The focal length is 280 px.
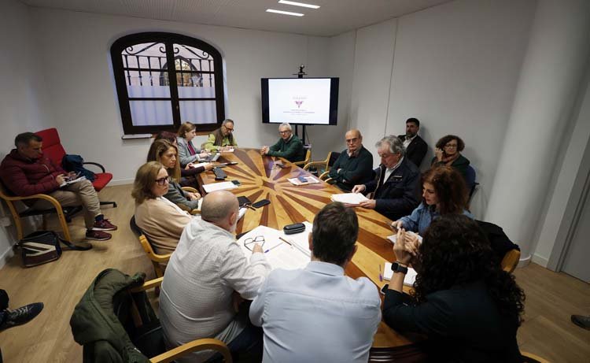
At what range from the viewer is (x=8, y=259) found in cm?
280

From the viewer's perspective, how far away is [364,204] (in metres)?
2.23

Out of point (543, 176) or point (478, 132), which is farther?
point (478, 132)

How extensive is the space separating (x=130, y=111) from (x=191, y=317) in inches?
194

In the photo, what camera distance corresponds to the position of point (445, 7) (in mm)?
3703

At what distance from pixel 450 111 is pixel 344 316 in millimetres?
3773

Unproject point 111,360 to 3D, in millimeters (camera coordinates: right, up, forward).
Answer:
(-556, -540, 846)

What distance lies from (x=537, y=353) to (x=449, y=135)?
2.48 metres

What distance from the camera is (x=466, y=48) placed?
3527 mm

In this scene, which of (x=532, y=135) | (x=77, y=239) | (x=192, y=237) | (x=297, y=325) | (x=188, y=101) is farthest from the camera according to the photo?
(x=188, y=101)

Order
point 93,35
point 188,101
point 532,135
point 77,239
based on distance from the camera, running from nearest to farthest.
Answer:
point 532,135 → point 77,239 → point 93,35 → point 188,101

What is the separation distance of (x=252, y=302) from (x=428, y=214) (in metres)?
1.29

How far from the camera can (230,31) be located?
5.25 meters

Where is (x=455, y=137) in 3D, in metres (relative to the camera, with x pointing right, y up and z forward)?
(1.91, 0.52, 3.32)

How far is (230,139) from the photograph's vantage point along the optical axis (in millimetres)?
4945

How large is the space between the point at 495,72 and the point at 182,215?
3.67 m

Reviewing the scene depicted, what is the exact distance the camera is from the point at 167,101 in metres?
5.30

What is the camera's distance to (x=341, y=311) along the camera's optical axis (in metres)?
0.87

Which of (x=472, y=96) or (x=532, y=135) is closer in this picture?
(x=532, y=135)

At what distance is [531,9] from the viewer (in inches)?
113

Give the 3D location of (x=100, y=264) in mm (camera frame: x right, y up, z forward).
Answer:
(-1942, -824, 2787)

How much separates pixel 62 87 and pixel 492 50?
237 inches

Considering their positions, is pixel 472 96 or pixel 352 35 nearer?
pixel 472 96
